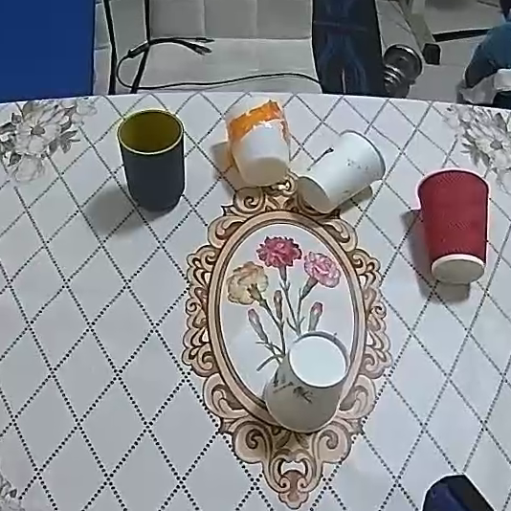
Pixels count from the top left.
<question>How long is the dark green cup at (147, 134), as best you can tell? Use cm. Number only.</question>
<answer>12.0</answer>
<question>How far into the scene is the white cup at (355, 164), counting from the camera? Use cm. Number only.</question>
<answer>63.8</answer>
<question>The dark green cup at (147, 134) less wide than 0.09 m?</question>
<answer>Yes.</answer>
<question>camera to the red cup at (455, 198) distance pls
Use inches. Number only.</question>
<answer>23.4</answer>
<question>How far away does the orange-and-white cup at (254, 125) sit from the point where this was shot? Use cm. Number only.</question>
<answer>66.1</answer>
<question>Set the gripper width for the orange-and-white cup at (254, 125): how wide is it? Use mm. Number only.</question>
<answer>71</answer>
